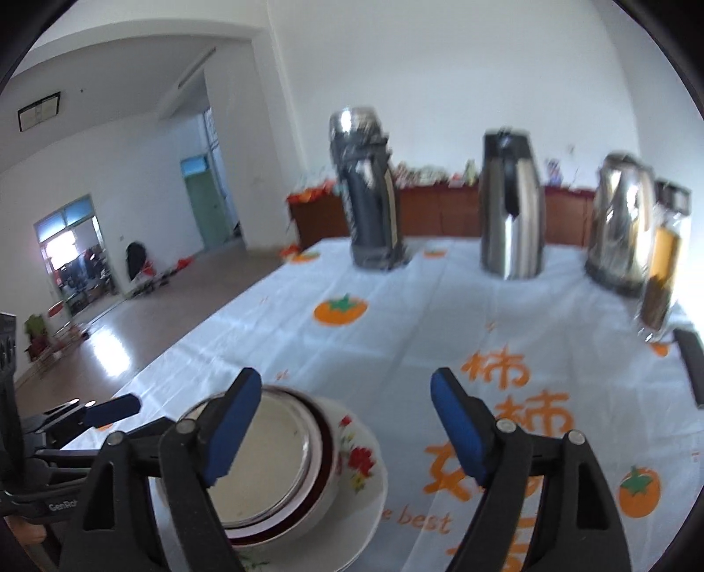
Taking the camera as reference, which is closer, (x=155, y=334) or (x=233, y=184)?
(x=155, y=334)

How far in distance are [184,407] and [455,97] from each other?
8.734ft

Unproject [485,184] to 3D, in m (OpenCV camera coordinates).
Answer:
(0.248, -0.206, 0.395)

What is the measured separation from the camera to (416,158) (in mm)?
2221

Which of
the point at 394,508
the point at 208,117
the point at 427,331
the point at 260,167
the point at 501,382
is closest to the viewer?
the point at 394,508

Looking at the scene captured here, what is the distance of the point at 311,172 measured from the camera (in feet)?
9.072

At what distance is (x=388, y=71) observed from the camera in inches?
72.34

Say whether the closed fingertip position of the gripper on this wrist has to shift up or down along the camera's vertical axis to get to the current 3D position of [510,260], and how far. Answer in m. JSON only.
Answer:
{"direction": "up", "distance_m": 0.108}

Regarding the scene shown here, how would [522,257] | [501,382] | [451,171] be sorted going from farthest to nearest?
[451,171] > [522,257] > [501,382]

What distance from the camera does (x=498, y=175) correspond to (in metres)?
0.354

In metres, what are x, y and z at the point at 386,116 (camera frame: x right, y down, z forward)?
(0.407, -1.773, 2.132)

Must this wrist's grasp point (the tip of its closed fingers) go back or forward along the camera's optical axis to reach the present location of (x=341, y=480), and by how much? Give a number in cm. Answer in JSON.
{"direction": "forward", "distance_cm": 3.5}

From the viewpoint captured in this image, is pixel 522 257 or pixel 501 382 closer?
pixel 501 382

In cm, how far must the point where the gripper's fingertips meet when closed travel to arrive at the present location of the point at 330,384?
17.7

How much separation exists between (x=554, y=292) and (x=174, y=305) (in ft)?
12.367

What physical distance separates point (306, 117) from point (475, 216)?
215.0 cm

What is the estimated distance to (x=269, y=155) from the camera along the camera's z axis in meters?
3.007

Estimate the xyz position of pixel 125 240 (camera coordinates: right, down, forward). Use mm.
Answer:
(-4146, -1165, 3777)

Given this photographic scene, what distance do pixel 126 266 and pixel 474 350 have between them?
563.6 cm

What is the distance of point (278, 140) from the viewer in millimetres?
2810

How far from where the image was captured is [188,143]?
178.06 inches

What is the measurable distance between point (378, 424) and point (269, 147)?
138.85 inches

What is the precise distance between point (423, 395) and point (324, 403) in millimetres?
103

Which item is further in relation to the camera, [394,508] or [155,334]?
[155,334]

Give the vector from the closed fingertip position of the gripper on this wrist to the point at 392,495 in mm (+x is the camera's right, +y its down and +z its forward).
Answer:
(36, 114, 38)

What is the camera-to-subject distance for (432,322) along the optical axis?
0.357 m

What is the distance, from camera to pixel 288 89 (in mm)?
2411
